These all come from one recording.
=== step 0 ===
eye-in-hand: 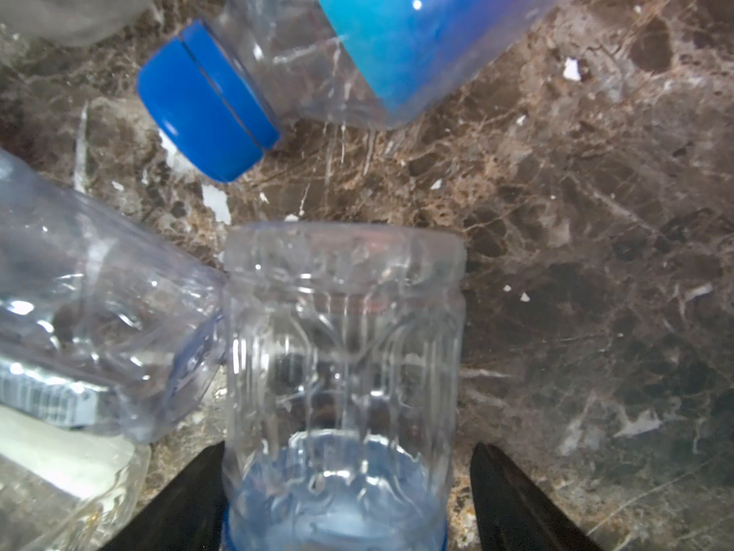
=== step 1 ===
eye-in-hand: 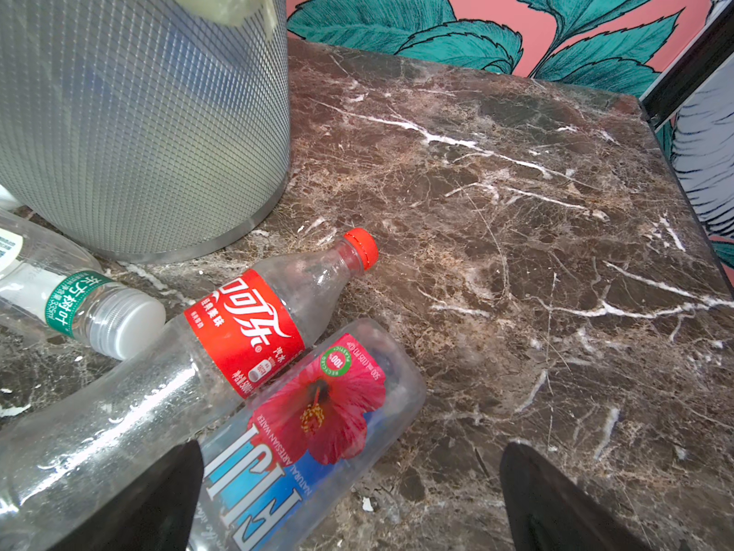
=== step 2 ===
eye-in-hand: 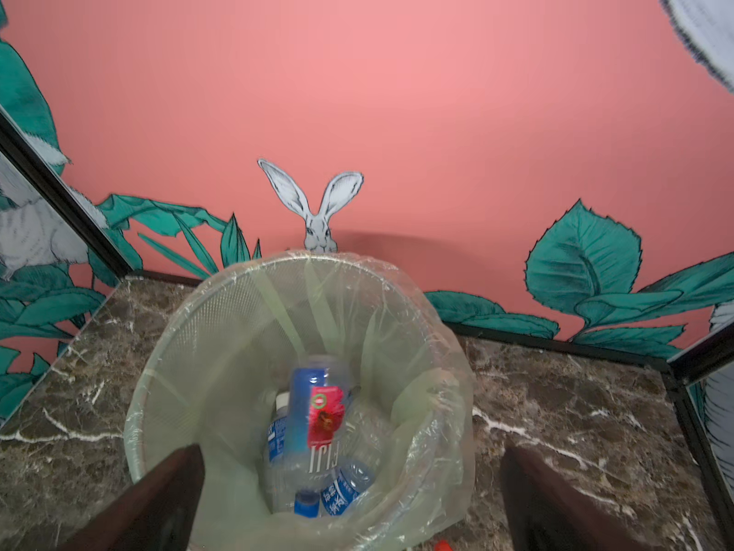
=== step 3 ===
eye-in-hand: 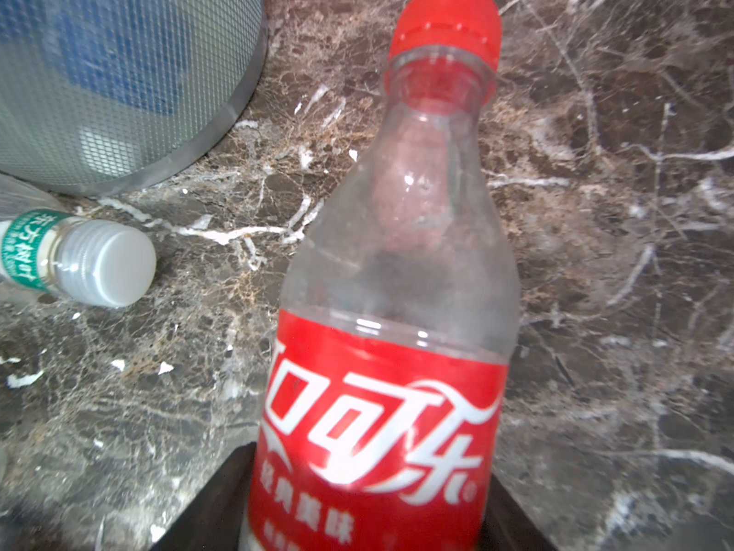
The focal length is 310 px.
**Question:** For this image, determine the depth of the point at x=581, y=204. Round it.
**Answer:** approx. 19 cm

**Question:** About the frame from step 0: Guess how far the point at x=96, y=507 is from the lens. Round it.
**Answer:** approx. 9 cm

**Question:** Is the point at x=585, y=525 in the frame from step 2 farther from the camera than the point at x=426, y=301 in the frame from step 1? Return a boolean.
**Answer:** false

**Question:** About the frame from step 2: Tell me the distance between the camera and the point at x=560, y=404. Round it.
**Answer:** approx. 52 cm

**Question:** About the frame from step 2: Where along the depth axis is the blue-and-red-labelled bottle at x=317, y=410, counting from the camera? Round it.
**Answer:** approx. 41 cm

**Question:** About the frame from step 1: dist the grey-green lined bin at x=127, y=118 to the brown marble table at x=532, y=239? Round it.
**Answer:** approx. 32 cm

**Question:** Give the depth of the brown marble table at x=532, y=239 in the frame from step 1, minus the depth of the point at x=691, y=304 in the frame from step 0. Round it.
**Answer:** 17 cm

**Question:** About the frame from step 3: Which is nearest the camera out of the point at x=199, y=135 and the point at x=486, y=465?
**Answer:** the point at x=486, y=465

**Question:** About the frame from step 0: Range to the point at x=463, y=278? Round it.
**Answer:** approx. 12 cm

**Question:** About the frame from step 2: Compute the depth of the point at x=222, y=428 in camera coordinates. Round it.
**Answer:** approx. 37 cm

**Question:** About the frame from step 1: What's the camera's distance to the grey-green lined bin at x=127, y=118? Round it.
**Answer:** approx. 15 cm

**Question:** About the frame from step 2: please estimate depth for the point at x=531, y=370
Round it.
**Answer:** approx. 56 cm

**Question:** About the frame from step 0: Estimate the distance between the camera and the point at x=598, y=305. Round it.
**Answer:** approx. 13 cm

